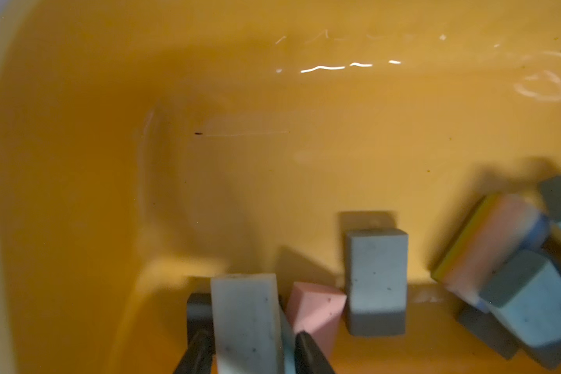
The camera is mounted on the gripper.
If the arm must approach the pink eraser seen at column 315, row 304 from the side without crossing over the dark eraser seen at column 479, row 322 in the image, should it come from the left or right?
Left.
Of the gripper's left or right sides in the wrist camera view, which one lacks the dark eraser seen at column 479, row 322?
Left.
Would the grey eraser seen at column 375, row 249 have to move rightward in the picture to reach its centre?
No.
